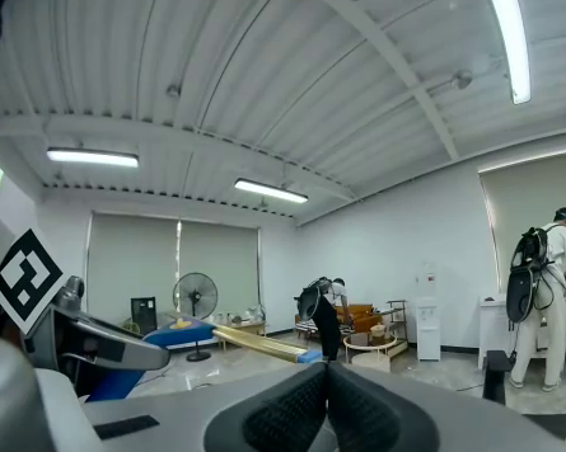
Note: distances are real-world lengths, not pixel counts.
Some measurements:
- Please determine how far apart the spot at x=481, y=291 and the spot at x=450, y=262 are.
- ~0.59 m
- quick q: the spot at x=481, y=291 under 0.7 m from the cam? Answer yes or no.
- no
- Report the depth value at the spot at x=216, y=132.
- ~2.32 m
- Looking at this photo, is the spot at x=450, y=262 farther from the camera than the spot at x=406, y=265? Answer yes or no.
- no
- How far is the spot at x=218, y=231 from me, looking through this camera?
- ~4.22 m
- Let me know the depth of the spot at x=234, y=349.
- ~3.22 m
